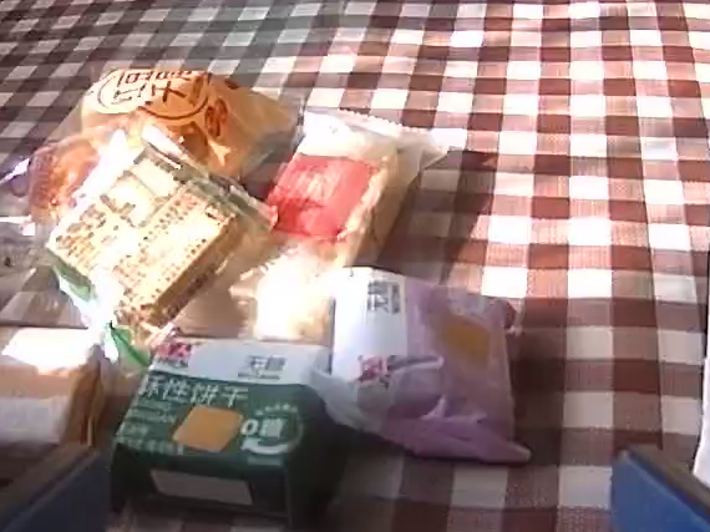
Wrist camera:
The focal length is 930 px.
Query: How far does the camera sit from the purple packet?
A) 24.7 centimeters
B) 15.9 centimeters
Result: A
Query: Please work out how wide the purple packet is.
A) 1.3 centimeters
B) 5.0 centimeters
C) 0.6 centimeters
D) 2.5 centimeters
Result: B
